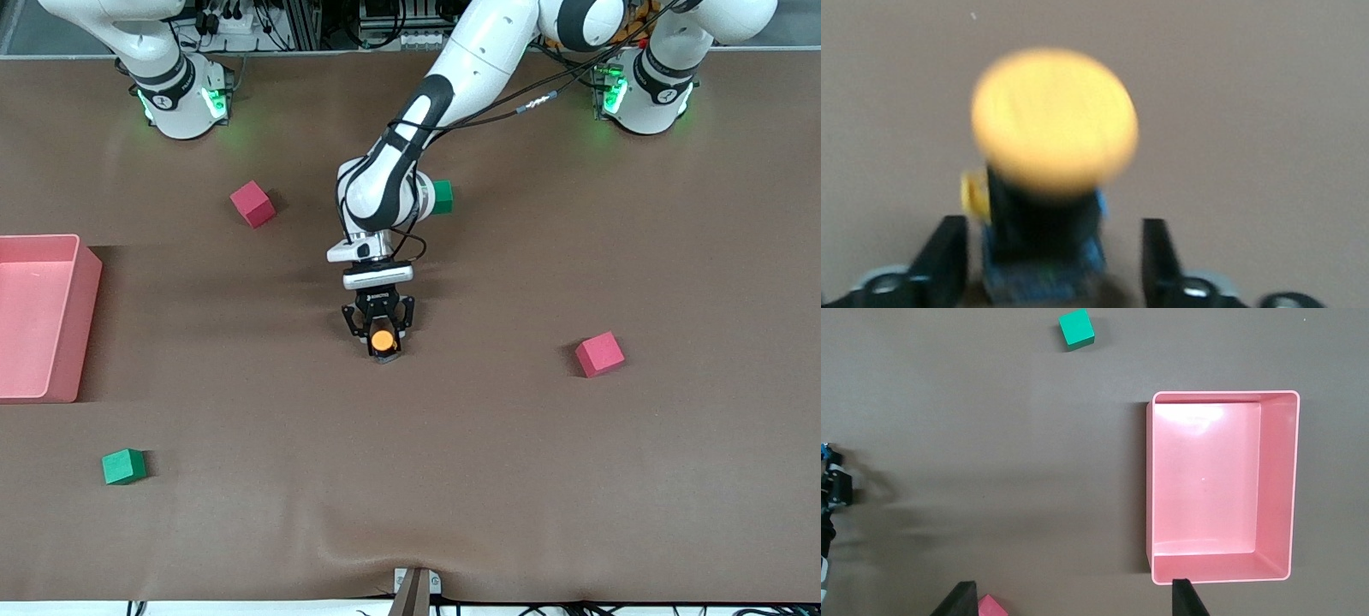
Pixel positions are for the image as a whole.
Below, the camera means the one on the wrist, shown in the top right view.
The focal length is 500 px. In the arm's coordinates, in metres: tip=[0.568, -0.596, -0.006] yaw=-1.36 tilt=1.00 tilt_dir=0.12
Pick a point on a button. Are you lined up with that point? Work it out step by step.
Button: pixel (1052, 168)
Going straight down, the gripper lands at: (1054, 271)
Gap right in the picture ≈ -0.006 m
Gap up in the picture ≈ -0.014 m (measured parallel to the ground, though from here the point appears above the landing spot)
Picture right, in the arm's axes = (cos(yaw), sin(yaw)) = (cos(-1.36), sin(-1.36)) = (0.209, -0.978)
Picture up, in the arm's axes = (-sin(yaw), cos(yaw)) = (0.978, 0.209)
Move = gap right × picture right + gap up × picture up = -0.006 × (0.209, -0.978) + (-0.014) × (0.978, 0.209) = (-0.015, 0.003) m
New position = tip + move = (0.568, -0.596) + (-0.015, 0.003) = (0.553, -0.593) m
Distance to move = √((-0.015)² + 0.003²) = 0.015 m
Lined up (within 0.02 m)? 0.015 < 0.02, so yes
